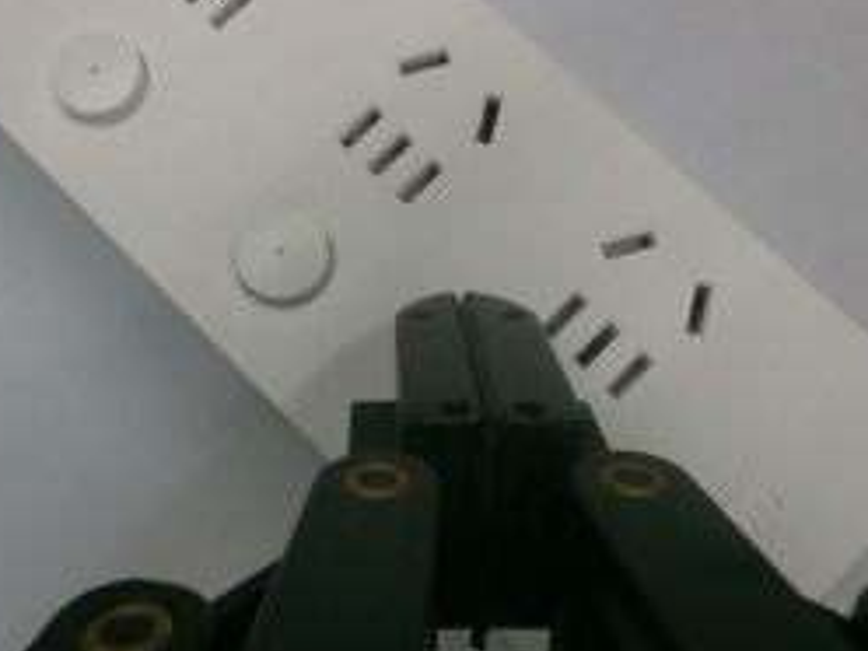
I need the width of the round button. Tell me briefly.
About 1.4 centimetres.
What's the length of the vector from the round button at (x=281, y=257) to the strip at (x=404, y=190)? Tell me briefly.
Close to 2.1 centimetres.
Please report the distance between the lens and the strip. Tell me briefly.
It's roughly 11.6 centimetres from the lens.
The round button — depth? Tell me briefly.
The round button sits about 11.2 centimetres away.
